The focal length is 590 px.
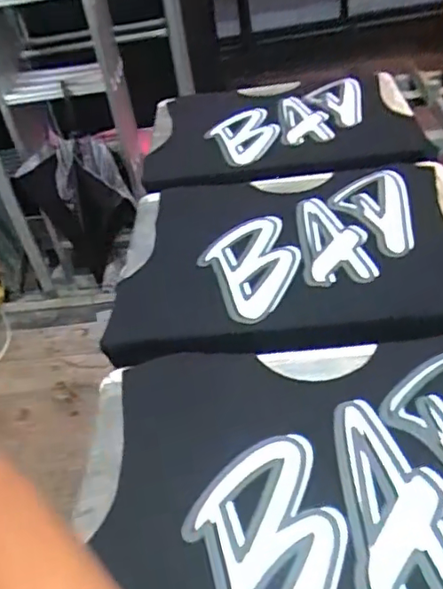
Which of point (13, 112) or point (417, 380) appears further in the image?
point (13, 112)

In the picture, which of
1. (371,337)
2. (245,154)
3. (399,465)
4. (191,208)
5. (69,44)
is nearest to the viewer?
(399,465)

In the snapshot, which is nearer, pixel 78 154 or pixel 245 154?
pixel 245 154

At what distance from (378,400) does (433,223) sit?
41.9 centimetres

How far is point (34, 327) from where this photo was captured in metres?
2.23

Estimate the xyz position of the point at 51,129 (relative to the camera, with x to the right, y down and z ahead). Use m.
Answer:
(-0.598, -0.579, 2.079)

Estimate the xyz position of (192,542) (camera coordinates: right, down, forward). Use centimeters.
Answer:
(-2.9, 24.7, 57.3)

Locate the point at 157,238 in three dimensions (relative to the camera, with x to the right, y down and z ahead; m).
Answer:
(-0.107, -0.094, 0.988)

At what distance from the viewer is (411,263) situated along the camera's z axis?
33.99 inches

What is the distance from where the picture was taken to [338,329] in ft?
2.57

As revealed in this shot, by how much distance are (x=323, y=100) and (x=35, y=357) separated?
52.04 inches

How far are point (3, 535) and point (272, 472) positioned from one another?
381mm

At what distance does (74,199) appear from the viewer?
6.276 ft

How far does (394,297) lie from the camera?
807 mm

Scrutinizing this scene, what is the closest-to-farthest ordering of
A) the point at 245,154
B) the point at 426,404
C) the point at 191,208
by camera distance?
the point at 426,404, the point at 191,208, the point at 245,154

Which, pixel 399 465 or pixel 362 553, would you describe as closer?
pixel 362 553

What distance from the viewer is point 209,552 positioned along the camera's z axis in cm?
56.4

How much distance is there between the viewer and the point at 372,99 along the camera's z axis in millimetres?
1315

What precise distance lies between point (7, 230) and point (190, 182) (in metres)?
1.30

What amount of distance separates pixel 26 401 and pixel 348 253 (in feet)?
4.54

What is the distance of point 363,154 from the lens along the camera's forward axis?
1172mm

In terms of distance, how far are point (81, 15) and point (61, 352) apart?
1.12 meters

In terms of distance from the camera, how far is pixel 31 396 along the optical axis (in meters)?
1.94
